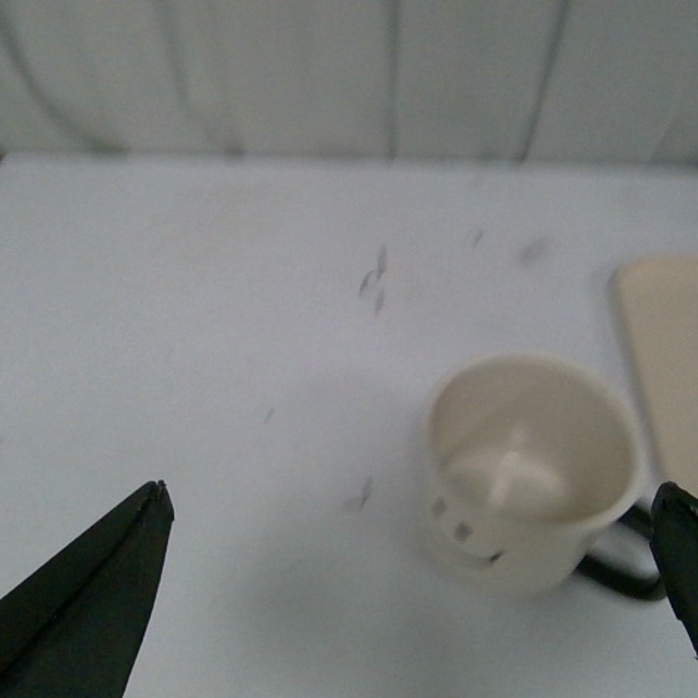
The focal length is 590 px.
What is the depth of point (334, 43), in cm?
46.4
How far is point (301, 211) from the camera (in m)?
0.515
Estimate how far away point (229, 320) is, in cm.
43.3
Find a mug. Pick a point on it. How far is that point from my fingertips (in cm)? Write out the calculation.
Where the fingertips would meet: pixel (396, 486), depth ≈ 10.2 cm
Mug: pixel (533, 471), depth ≈ 33.8 cm
Forward = object depth - fingertip depth = 33.8 - 10.2 = 23.6 cm
Right of the fingertips ≈ 9.9 cm
Down from the fingertips ≈ 4.1 cm
Total distance = sqrt(forward^2 + right^2 + down^2) = sqrt(23.6^2 + 9.9^2 + 4.1^2) = 25.9 cm
